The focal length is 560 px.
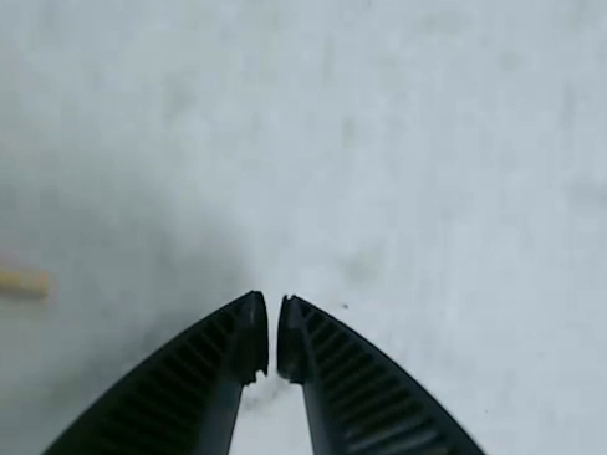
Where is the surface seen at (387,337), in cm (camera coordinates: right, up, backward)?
(2.6, -3.4, -16.9)

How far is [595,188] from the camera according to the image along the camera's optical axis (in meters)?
0.194

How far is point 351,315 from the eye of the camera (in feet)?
0.545

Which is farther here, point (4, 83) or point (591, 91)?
point (591, 91)

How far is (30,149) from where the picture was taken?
0.142 meters

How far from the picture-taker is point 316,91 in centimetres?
16.6

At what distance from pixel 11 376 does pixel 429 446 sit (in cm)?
10.5

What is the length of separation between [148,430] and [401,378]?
45 mm

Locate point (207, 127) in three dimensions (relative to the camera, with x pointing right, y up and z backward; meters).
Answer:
(-0.026, 0.027, -0.156)

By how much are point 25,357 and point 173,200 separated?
54 millimetres

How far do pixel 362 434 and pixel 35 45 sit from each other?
0.402 ft

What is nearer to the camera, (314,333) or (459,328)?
(314,333)

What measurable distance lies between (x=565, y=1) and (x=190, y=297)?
6.24 inches

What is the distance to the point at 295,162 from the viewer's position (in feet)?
0.533

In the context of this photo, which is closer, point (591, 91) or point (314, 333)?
point (314, 333)

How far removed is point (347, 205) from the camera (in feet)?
0.547

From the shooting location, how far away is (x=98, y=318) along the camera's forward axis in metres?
0.145

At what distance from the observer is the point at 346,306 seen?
16.6cm

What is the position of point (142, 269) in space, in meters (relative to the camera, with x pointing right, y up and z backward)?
(-0.043, -0.011, -0.149)

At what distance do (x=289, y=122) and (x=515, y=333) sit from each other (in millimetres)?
100

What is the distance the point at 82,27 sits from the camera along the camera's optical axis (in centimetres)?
14.7
